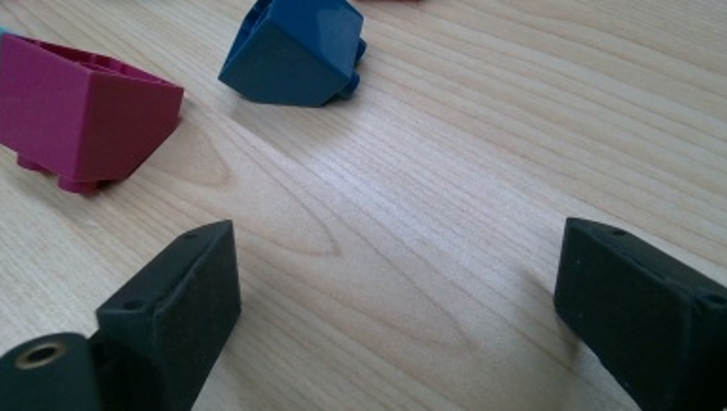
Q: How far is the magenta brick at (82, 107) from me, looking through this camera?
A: 10.2 cm
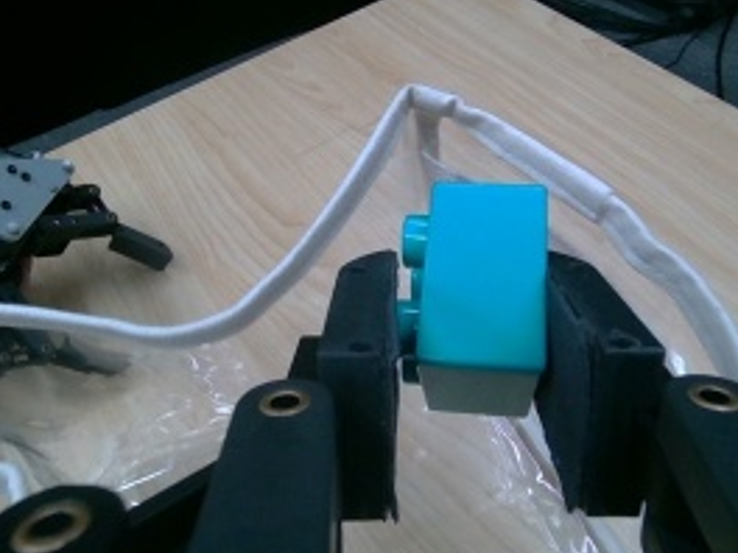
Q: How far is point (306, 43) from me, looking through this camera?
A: 59.5 cm
